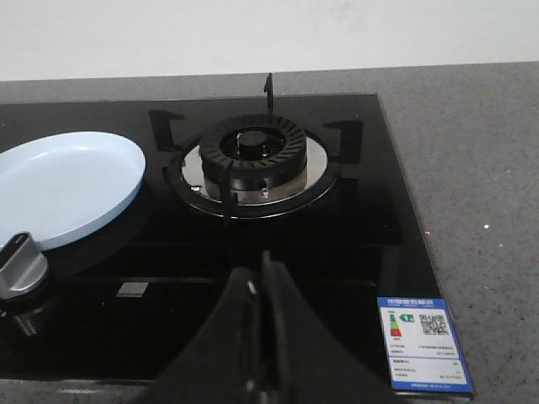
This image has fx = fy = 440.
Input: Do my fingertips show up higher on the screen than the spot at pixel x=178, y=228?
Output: No.
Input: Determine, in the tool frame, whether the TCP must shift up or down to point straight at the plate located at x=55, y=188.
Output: Down.
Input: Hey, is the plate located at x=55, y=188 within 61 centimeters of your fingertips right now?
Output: Yes.
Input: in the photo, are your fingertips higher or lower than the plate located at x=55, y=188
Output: Lower.
